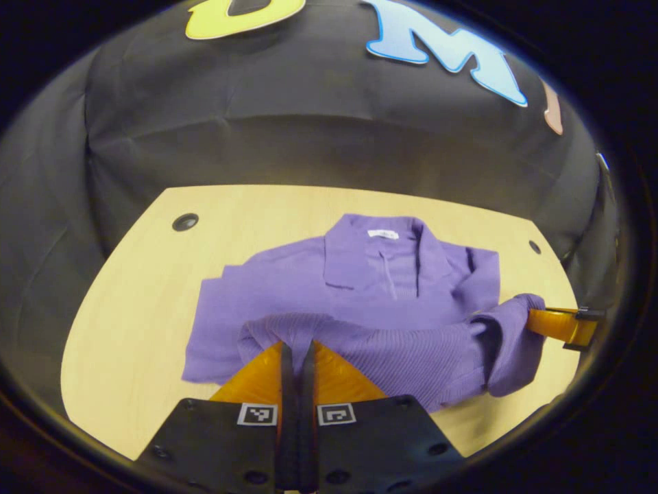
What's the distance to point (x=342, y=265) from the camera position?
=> 30.8 cm
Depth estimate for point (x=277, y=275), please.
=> 28.3 cm
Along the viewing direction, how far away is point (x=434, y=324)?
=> 24.4 cm
